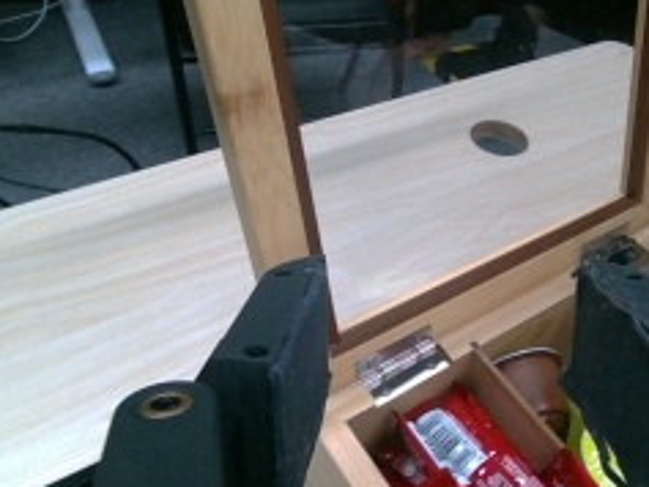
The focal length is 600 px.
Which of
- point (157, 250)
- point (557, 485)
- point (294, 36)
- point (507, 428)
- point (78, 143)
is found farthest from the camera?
point (78, 143)

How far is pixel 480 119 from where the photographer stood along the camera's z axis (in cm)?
23.8

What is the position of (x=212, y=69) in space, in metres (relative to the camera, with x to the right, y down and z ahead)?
(-0.031, -0.049, 0.176)

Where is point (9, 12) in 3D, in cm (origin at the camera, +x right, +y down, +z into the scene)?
(-89.8, -66.5, 188.3)

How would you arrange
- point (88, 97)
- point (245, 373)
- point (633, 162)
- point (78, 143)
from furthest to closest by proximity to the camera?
point (88, 97) → point (78, 143) → point (633, 162) → point (245, 373)

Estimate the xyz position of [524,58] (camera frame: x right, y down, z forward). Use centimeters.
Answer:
(8.2, -7.6, 23.8)

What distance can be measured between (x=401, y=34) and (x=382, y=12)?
0.037 feet

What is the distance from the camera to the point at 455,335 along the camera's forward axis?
0.842 ft

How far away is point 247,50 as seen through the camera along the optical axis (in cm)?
17.7

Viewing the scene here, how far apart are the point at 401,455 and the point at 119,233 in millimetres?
240

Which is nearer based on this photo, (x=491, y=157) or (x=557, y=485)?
(x=557, y=485)

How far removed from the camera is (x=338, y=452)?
219 mm

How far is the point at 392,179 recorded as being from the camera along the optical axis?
0.740ft

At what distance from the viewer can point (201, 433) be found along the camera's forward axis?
0.065m

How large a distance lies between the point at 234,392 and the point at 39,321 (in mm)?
312

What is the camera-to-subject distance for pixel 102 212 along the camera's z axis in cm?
41.3

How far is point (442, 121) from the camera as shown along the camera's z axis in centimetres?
22.8

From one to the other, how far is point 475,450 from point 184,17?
3.372 feet

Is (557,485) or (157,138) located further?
(157,138)

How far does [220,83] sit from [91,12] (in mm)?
1958

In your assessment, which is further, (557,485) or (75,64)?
(75,64)

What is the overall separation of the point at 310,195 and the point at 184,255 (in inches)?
8.03

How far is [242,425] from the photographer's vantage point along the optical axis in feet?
0.248
